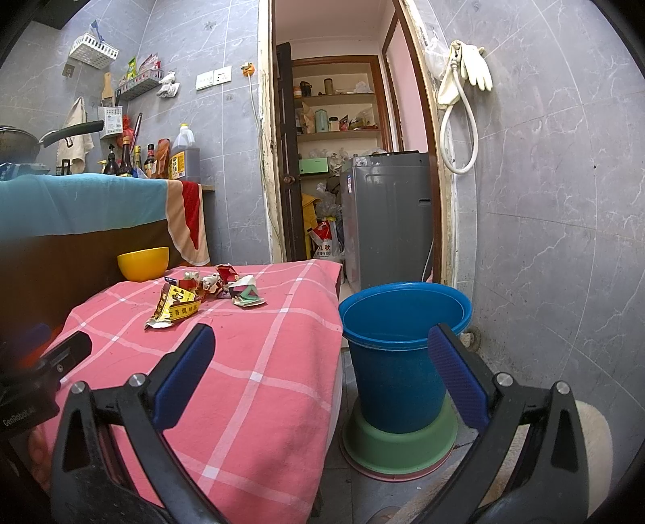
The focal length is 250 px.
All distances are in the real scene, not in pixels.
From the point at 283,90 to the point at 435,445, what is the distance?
83.46 inches

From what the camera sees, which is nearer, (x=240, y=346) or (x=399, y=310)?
(x=240, y=346)

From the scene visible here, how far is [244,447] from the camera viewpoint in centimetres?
12.8

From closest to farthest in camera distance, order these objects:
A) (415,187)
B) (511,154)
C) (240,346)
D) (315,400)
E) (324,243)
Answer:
(315,400) → (240,346) → (511,154) → (415,187) → (324,243)

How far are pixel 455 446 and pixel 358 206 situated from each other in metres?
1.140

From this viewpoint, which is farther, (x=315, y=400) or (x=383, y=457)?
(x=383, y=457)

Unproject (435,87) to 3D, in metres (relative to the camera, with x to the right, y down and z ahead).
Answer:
(0.497, -0.714, 0.779)

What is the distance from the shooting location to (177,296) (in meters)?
0.287

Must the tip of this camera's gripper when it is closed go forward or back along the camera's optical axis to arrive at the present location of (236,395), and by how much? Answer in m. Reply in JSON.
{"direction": "forward", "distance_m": 0.042}

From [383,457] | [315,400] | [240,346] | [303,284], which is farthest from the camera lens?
[383,457]

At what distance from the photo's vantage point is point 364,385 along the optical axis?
42.0cm

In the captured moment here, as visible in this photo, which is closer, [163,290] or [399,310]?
[163,290]

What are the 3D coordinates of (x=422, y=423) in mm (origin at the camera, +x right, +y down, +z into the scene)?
(219, 351, 401)

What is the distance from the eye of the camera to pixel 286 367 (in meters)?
0.209

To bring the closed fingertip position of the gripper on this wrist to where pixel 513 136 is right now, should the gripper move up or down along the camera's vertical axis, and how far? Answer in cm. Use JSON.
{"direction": "up", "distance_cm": 41.7}

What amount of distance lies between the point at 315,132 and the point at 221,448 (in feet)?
7.434

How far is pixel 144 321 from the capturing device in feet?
0.883

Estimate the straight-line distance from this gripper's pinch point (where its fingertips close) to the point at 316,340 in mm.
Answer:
136

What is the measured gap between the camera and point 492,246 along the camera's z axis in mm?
771

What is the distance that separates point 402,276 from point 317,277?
1049 mm

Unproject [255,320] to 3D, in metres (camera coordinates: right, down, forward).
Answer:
(-0.072, 0.074, 0.270)

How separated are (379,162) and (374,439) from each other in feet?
3.973

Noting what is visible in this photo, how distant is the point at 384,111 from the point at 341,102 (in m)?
0.421

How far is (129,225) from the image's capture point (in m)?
0.467

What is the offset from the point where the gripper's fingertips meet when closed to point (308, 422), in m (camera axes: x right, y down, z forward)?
(-0.009, 0.100, 0.041)

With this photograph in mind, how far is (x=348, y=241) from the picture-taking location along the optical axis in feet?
5.342

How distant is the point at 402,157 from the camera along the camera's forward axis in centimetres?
121.1
